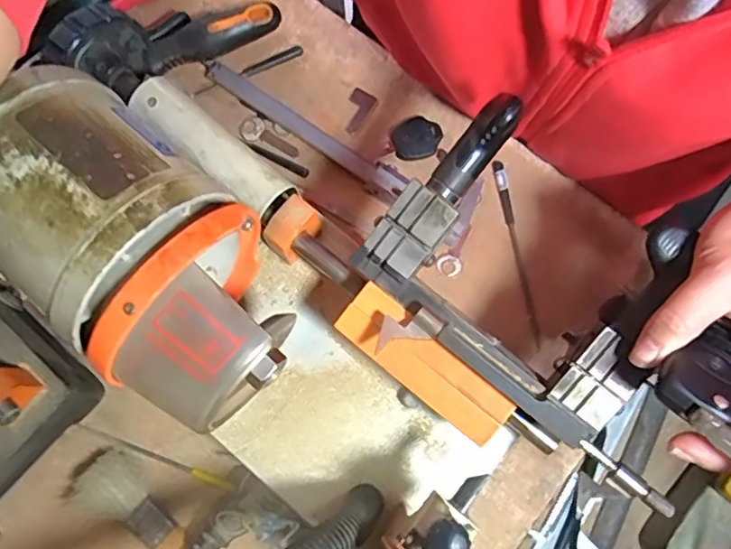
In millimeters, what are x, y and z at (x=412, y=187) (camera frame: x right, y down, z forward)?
(24, -44, 303)

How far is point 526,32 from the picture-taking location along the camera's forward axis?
0.922ft

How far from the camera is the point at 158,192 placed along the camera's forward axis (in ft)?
0.859

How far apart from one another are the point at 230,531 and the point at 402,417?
0.129m

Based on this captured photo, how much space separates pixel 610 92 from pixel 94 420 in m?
0.376

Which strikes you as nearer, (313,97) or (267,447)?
(267,447)

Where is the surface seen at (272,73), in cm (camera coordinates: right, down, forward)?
(-7.1, -15.5, 45.8)

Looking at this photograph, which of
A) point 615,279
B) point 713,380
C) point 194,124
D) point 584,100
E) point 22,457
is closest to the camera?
point 713,380

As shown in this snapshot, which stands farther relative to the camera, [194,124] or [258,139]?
[258,139]

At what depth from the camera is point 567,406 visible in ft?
0.954

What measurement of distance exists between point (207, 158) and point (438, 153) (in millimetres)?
181

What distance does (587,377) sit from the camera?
0.947 feet

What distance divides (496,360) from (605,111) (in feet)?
0.446

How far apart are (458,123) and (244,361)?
0.272 meters

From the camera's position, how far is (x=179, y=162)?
0.285m

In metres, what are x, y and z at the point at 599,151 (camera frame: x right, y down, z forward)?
(0.136, -0.072, 0.346)

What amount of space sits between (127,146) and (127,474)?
0.223m

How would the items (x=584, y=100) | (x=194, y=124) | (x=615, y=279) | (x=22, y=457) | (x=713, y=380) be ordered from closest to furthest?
1. (x=713, y=380)
2. (x=584, y=100)
3. (x=194, y=124)
4. (x=22, y=457)
5. (x=615, y=279)

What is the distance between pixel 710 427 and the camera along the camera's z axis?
24.2cm

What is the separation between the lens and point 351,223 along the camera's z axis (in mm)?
433

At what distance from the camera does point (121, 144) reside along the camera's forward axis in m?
0.273

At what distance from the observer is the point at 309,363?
1.198 feet

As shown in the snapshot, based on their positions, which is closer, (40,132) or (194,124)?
(40,132)
